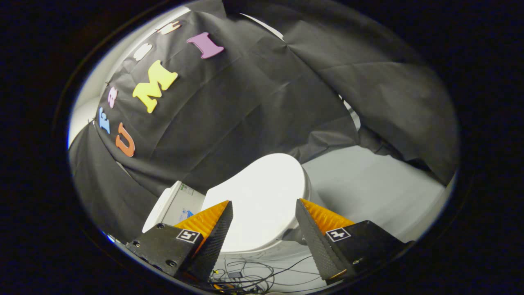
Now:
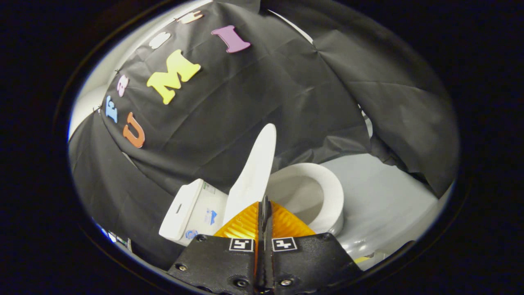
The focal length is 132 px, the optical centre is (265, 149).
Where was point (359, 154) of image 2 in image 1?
[347, 147]
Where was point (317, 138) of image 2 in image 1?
[301, 135]
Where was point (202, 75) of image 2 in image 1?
[180, 82]
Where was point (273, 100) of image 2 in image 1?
[250, 99]
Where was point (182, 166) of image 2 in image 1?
[171, 173]
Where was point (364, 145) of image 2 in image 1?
[351, 137]
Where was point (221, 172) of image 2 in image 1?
[208, 179]
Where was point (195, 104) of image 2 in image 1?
[176, 110]
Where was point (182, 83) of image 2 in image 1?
[163, 92]
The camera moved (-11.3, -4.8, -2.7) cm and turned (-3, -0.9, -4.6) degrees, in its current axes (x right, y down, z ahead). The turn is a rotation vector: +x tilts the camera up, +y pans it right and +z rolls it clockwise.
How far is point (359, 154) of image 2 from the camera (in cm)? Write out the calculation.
Match in image 1: (347, 147)
Lens distortion: too large to triangulate
Estimated depth ≈ 80.7 cm
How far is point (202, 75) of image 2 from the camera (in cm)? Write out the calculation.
Match in image 1: (180, 82)
Lens distortion: too large to triangulate
Estimated depth ≈ 64.8 cm
